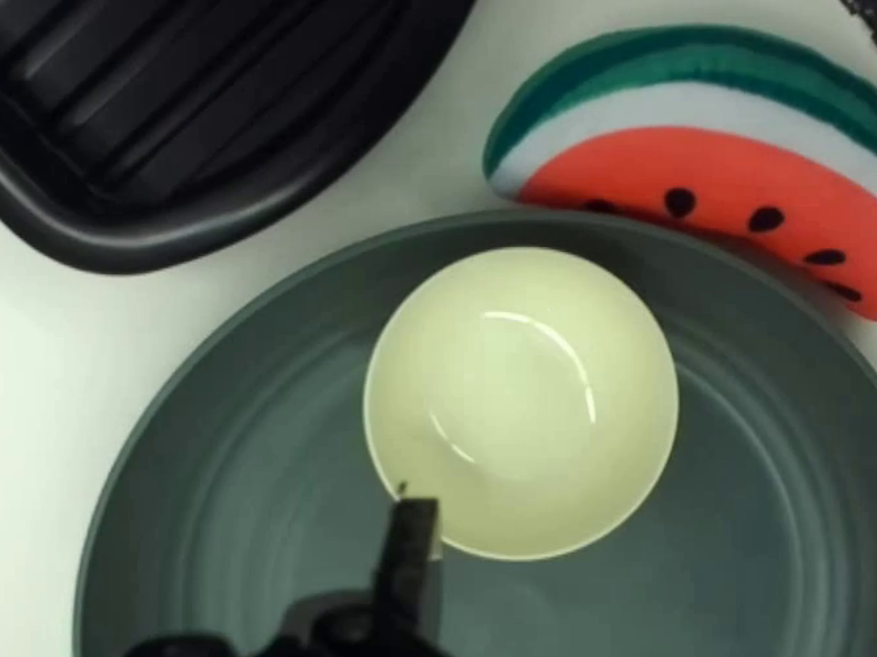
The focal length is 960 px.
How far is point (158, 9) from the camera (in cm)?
25.6
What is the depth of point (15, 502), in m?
0.29
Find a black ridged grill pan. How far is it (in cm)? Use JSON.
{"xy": [192, 80], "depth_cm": 26.2}
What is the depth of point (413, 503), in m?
0.15
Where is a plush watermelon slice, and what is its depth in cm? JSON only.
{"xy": [754, 183], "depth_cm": 23.9}
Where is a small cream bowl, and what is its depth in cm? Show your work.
Position in the image: (519, 393)
Endpoints: (362, 404), (678, 404)
Size in the image = 678 - 362 = 316 px
Actual size ~ 8.5 cm
Distance = focal length * actual size / size in the image = 960 * 8.5 / 316 = 25.8 cm
